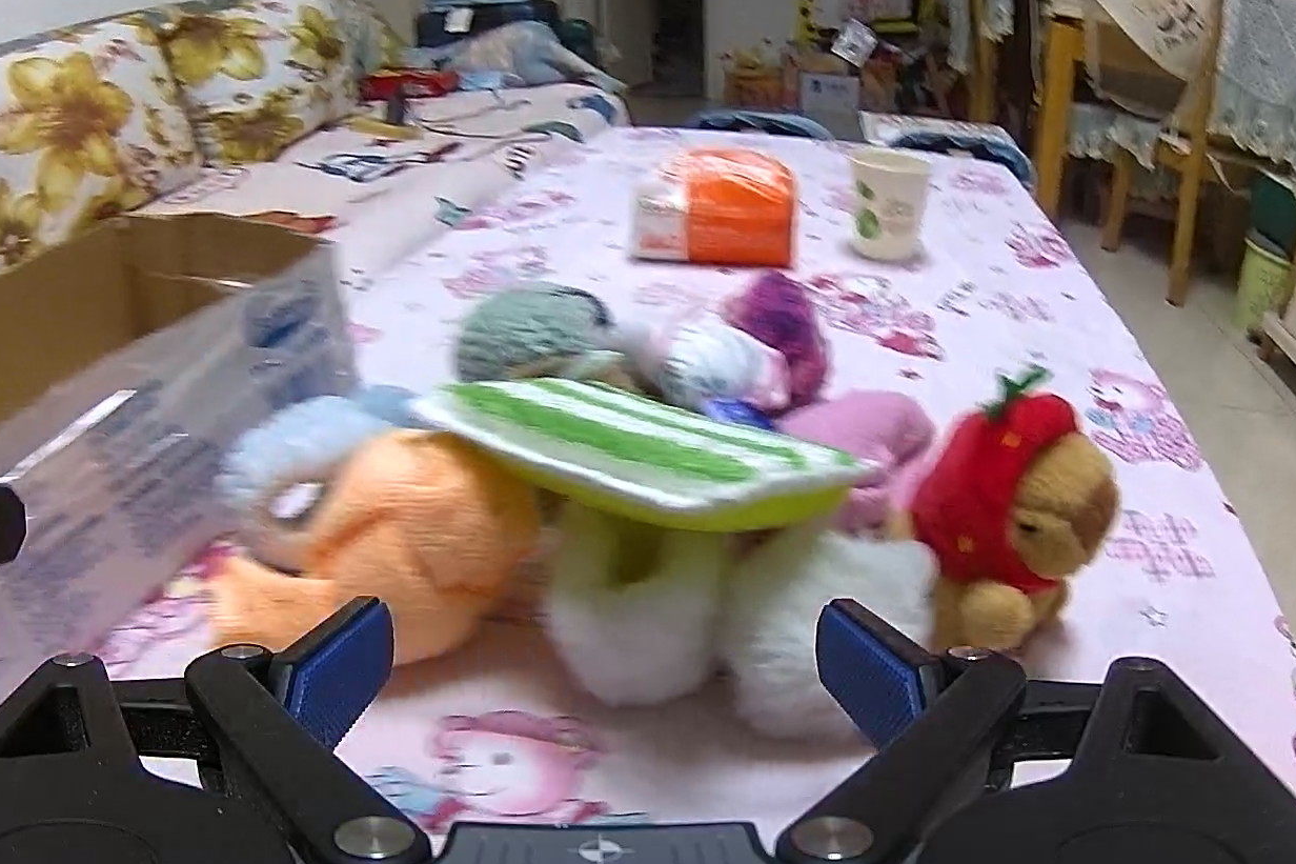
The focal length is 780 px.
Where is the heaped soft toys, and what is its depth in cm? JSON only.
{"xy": [608, 491], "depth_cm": 16.7}
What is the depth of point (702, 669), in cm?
19.0
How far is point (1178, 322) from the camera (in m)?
1.587
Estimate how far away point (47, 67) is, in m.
0.860
